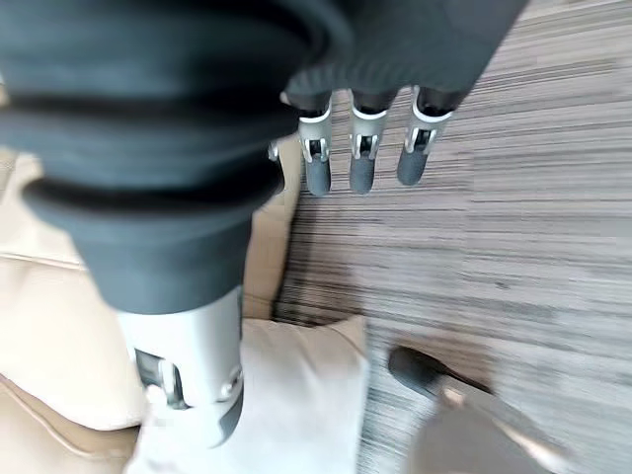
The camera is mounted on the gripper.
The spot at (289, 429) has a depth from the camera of 17 inches.
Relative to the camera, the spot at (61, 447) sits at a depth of 17 inches.
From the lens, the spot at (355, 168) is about 7 inches away.
